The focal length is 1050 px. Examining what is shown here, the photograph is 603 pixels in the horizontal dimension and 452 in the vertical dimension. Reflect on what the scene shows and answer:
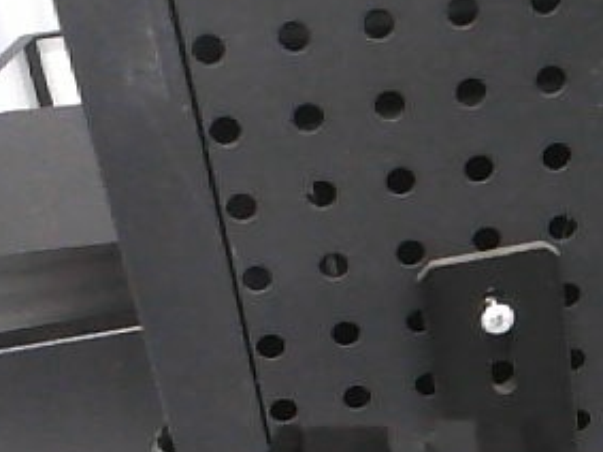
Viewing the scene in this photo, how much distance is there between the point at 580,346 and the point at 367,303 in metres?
0.048

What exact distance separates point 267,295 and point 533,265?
5.6 cm

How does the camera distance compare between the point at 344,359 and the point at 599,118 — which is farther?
the point at 344,359

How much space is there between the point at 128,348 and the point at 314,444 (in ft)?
0.540

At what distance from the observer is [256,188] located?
0.210m

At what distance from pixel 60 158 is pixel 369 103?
4.73 inches

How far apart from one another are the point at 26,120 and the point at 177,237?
11.8cm

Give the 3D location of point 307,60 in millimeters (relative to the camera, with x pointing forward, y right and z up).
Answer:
(200, 1, 31)

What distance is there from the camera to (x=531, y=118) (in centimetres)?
20.4

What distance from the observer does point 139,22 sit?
0.198 meters

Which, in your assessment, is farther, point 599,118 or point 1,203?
point 1,203

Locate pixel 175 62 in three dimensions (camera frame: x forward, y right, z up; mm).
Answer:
(201, -23, 31)

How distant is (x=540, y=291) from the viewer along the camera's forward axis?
0.217 m

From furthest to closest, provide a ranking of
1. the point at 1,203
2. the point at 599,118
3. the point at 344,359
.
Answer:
the point at 1,203, the point at 344,359, the point at 599,118

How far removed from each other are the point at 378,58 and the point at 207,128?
0.117 ft

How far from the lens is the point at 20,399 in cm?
26.7

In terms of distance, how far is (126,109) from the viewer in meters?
0.204

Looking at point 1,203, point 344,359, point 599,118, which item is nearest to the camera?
point 599,118

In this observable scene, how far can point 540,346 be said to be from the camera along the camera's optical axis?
221mm

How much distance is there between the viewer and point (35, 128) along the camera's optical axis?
0.304m

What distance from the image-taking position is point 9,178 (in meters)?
0.290

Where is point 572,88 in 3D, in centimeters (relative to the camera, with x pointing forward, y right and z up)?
(20.2, 5.3, 2.7)
